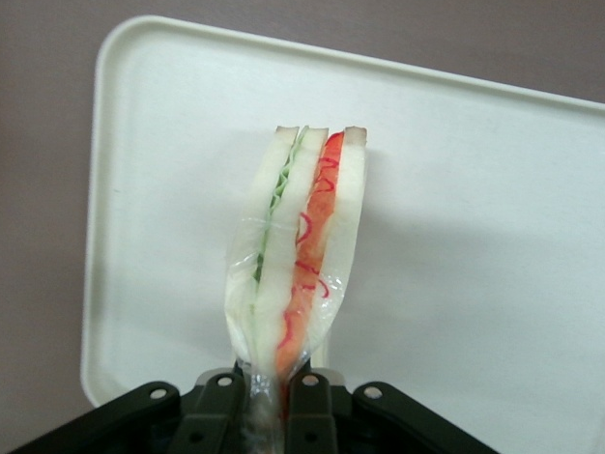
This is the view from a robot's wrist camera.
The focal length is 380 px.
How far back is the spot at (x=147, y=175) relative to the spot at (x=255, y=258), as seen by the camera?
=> 0.094m
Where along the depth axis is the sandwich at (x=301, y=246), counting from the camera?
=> 0.142m
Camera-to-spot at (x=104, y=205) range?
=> 0.241m
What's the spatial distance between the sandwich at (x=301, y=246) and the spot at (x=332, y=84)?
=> 0.120m
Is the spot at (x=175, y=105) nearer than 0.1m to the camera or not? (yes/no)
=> No
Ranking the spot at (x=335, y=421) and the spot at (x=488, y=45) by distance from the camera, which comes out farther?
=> The spot at (x=488, y=45)
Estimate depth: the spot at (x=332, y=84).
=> 0.219m
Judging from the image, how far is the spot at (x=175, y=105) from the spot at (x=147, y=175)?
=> 0.047m
